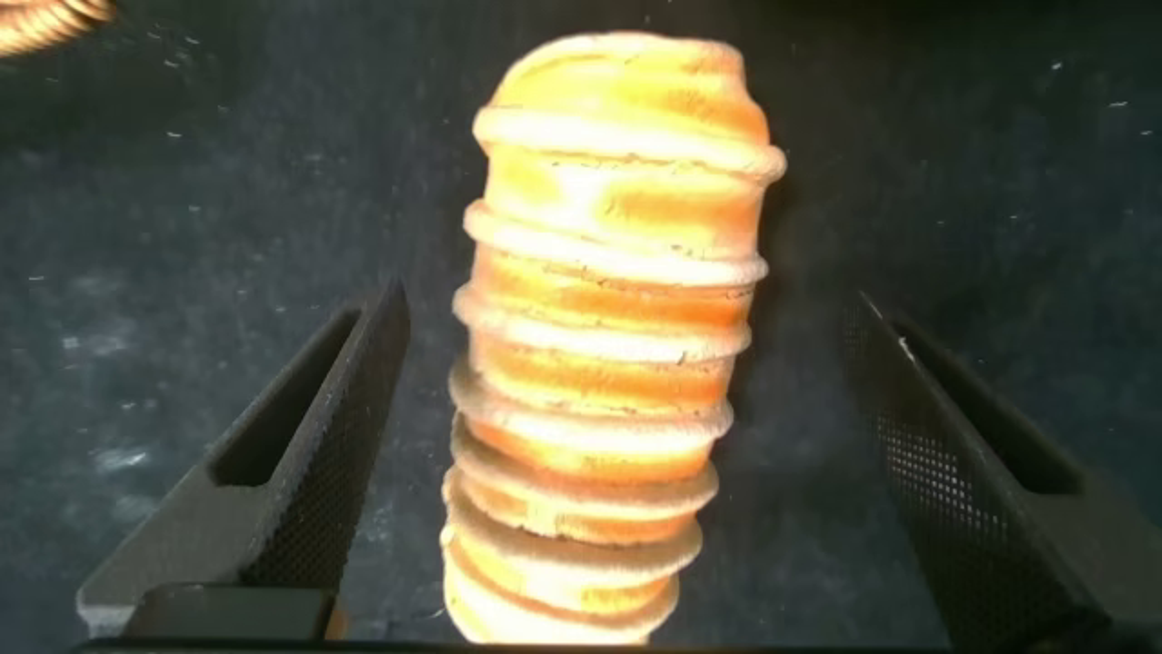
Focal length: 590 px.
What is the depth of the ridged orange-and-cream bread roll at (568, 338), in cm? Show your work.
Real span ≈ 5.4 cm
Edges: (470, 327), (735, 357)
Apparent span = √((735 - 470)² + (357 - 327)²) = 267 px
Depth = focal length × real span / apparent span = 590 × 5.4 / 267 = 11.9 cm
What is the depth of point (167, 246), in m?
0.148
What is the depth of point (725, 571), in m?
0.163
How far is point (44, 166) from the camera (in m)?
0.145
